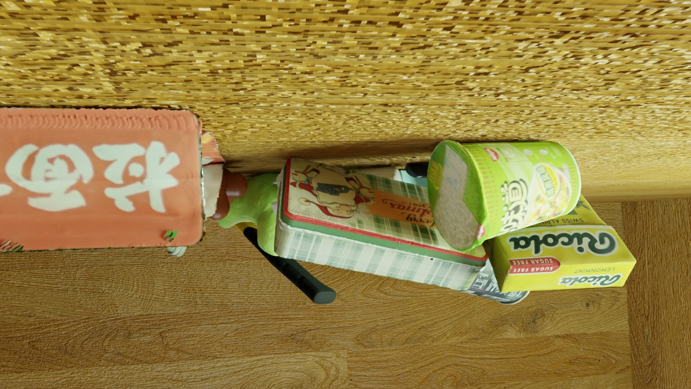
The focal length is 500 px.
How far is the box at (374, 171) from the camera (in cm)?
60.2
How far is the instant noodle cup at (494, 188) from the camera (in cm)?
44.6
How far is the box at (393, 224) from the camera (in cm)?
49.9
